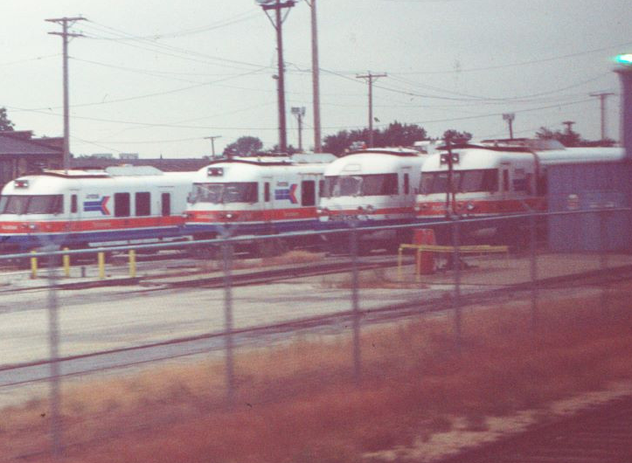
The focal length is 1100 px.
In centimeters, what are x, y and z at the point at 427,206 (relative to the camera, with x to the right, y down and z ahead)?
(359, -80, 3537)

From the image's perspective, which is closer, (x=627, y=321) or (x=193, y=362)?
(x=193, y=362)

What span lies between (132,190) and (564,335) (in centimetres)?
2361

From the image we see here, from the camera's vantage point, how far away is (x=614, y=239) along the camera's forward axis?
1660 centimetres

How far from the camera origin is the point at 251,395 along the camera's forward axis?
10.3 m

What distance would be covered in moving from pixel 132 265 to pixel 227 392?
148cm

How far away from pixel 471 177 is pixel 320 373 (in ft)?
78.9

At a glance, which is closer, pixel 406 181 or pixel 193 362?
pixel 193 362

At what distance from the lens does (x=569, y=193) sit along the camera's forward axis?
3142 cm

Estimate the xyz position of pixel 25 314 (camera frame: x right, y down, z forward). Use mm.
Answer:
(-2282, 650, 8573)

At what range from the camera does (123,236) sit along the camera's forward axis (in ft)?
118

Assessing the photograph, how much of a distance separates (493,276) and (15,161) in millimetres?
56020

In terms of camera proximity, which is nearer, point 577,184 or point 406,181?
point 577,184

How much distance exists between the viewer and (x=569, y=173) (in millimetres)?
31222

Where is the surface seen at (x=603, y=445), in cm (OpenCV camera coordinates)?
(247, 184, 954)

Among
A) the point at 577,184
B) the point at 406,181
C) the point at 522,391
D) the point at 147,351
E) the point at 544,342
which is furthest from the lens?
the point at 406,181

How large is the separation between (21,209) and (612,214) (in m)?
23.4

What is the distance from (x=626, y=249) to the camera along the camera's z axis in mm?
16736

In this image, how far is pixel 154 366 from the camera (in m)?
9.47

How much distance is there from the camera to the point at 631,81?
94.8 feet

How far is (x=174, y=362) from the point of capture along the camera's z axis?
31.8 feet

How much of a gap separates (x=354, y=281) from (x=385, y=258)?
23.4 inches

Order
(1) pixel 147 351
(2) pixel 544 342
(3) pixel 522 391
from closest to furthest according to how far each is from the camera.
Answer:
(1) pixel 147 351, (3) pixel 522 391, (2) pixel 544 342
